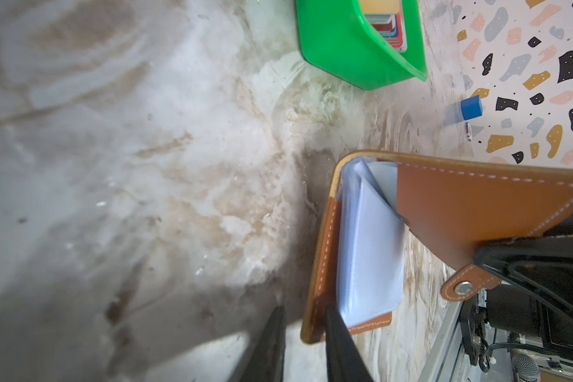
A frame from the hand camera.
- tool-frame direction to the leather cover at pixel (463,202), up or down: up
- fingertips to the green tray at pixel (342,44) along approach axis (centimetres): 6.7
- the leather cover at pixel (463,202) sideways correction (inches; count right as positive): 2.6
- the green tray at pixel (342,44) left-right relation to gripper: right
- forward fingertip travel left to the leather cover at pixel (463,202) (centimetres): 1.9
